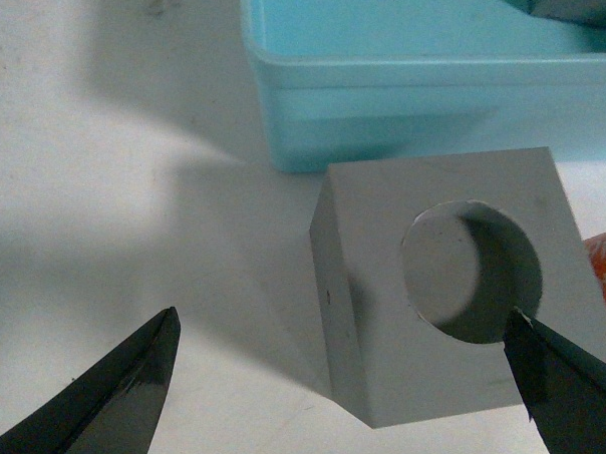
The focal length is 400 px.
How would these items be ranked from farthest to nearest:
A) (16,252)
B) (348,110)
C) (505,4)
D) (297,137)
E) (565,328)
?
(505,4)
(16,252)
(297,137)
(348,110)
(565,328)

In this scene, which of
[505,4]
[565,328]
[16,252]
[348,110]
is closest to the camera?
[565,328]

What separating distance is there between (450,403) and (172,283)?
14.4 cm

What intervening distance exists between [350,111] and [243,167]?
0.087 m

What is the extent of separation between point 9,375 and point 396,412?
7.19 inches

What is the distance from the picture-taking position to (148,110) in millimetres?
240

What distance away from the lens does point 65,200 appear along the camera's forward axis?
8.57 inches

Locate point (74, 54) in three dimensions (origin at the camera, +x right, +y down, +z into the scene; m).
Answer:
(-0.144, -0.109, 0.248)

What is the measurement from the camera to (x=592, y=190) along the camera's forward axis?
0.796 feet

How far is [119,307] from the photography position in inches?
7.96

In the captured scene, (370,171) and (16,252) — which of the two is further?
(16,252)

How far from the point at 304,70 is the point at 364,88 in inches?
1.03

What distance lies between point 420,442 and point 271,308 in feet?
0.319

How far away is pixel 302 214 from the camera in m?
0.226

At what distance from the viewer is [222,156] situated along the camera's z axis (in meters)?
0.234

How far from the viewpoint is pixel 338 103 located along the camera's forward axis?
0.159 metres

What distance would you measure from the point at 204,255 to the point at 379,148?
0.107 metres

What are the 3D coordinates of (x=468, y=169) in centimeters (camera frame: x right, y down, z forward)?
(6.2, -2.1, 15.1)

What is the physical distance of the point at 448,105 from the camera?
16.7 cm

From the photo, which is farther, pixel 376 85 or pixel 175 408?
pixel 175 408

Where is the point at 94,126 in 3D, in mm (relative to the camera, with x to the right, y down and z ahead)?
(-123, -59, 233)

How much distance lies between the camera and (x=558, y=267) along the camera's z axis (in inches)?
5.57
